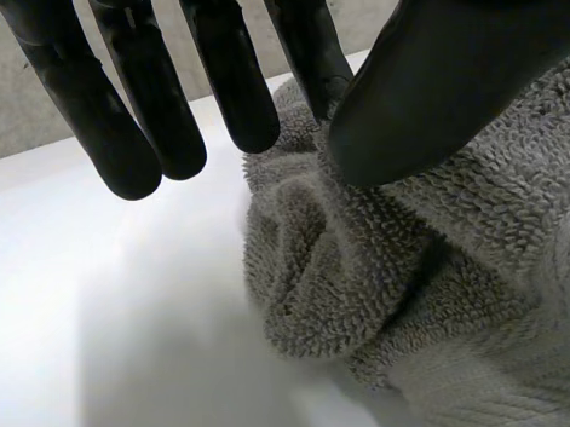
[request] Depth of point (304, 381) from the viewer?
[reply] 0.169 metres
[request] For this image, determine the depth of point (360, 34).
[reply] 0.715 metres
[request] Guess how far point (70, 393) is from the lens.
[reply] 0.187 metres
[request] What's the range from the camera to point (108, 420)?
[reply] 0.171 metres
